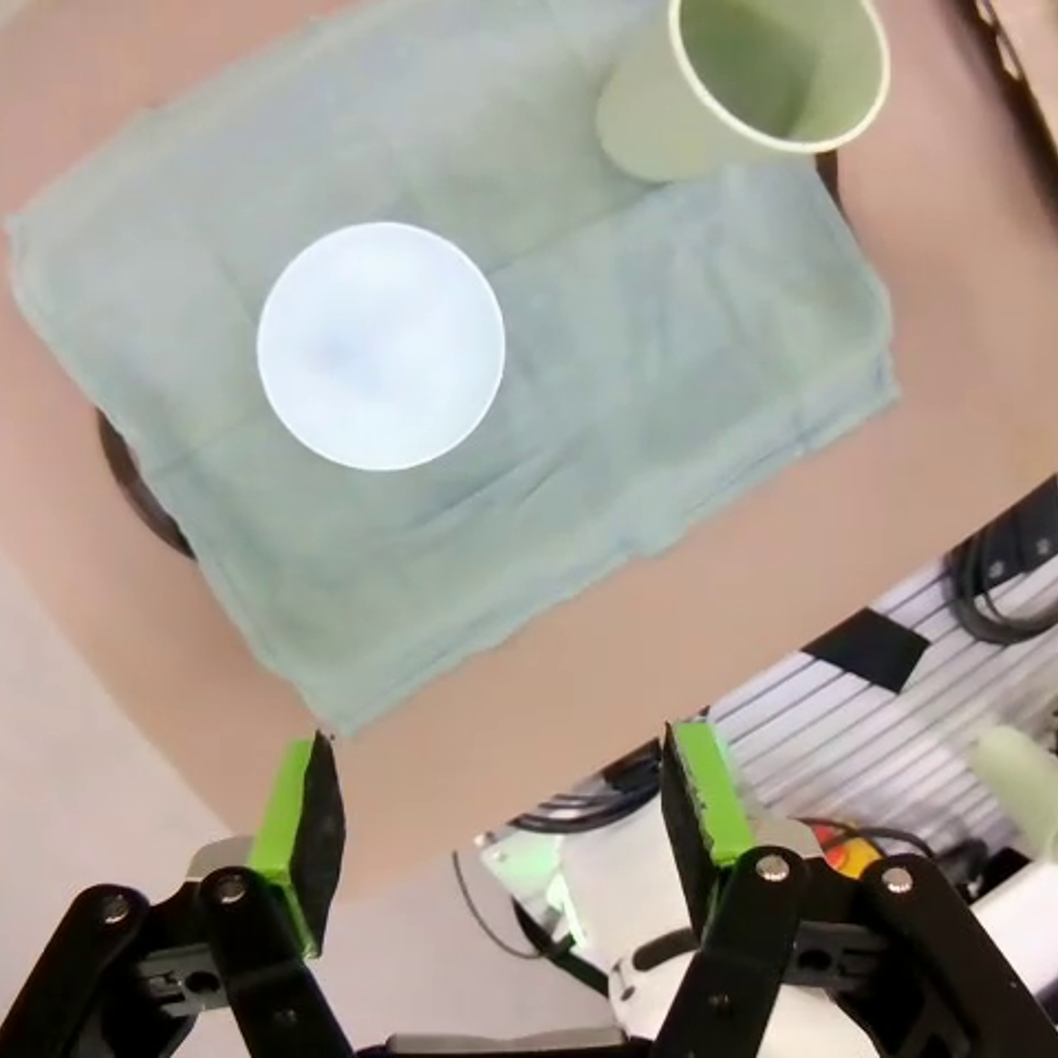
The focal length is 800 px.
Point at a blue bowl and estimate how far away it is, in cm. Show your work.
Location: (380, 344)
Endpoints: (256, 347), (503, 347)
Size in pixels = 503 - 256 = 247 px
True size: about 11.5 cm
Depth = focal length * true size / size in pixels = 800 * 11.5 / 247 = 37.2 cm
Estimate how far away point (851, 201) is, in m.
0.420
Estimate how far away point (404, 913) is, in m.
1.586
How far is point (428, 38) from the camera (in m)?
0.354
